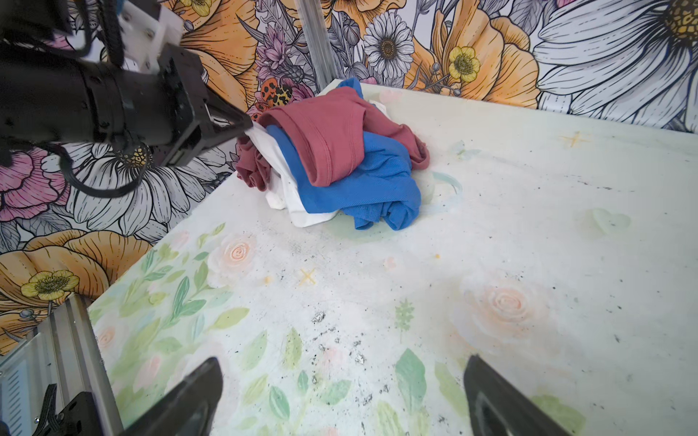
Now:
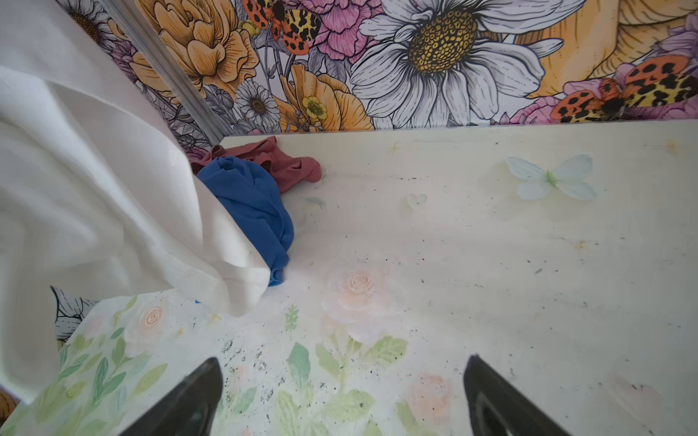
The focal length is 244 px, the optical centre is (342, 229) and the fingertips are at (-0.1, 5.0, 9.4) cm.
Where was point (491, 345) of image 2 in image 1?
out of view
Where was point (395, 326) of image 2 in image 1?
[565, 388]
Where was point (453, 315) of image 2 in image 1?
[674, 410]
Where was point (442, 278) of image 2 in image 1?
[656, 348]
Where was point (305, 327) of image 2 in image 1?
[422, 334]
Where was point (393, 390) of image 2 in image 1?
out of view
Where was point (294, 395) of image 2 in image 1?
[400, 414]
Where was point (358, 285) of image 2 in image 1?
[505, 308]
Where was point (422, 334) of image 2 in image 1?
[614, 418]
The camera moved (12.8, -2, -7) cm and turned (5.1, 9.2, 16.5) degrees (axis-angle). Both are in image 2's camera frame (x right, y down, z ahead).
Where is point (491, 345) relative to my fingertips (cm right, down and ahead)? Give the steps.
Same point in image 1: out of view, so can't triangulate
Depth by eye ≈ 27.1 cm
Right of the camera ≈ 16.6 cm
Down from the camera ≈ 12.1 cm
From the fingertips = (right, down, depth) - fingertips = (16.6, 12.1, 27.1) - (-0.1, 5.0, 9.4) = (16.7, 7.1, 17.7) cm
Is that point where the fingertips would close? no
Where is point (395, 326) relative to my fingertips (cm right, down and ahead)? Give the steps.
Same point in image 1: (565, 388)
Lens distortion: small
Without the rotation = (565, 388) rotated by (-5.1, -9.2, -16.5) degrees = (544, 336)
Disparity in x = 544 - 395 = 149 px
Pixels from centre = 544 - 342 = 202 px
Depth = (focal length × move right - pixels from centre × move ahead) / disparity = (244 × 12.8 - 202 × (-7)) / 149 = (3123.2 - (-1414)) / 149 = 4537.2 / 149 = 30.5 cm
Right of the camera ≈ 6.6 cm
Down from the camera ≈ 11.4 cm
From the fingertips = (right, down, depth) - fingertips = (6.6, 11.4, 30.5) - (-0.1, 5.0, 9.4) = (6.7, 6.4, 21.1) cm
Is that point where the fingertips would close? no
